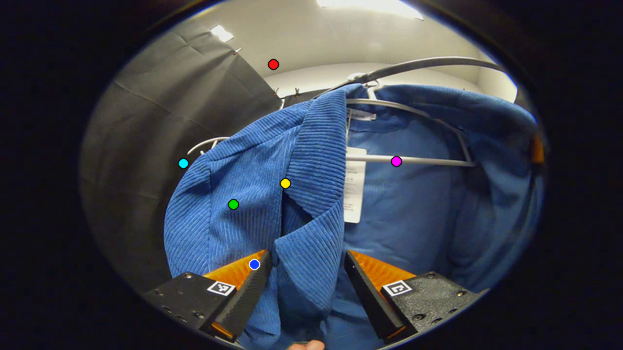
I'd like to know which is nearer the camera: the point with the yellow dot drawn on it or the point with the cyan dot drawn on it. the point with the yellow dot drawn on it
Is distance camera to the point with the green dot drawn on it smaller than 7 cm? no
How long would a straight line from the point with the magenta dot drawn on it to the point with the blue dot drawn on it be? 17.1 cm
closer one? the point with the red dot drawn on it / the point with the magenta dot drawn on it the point with the magenta dot drawn on it
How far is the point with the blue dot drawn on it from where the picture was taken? 9.7 cm
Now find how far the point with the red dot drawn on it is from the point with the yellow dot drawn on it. 259.3 cm
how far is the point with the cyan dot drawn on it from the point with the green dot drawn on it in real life 58.3 cm
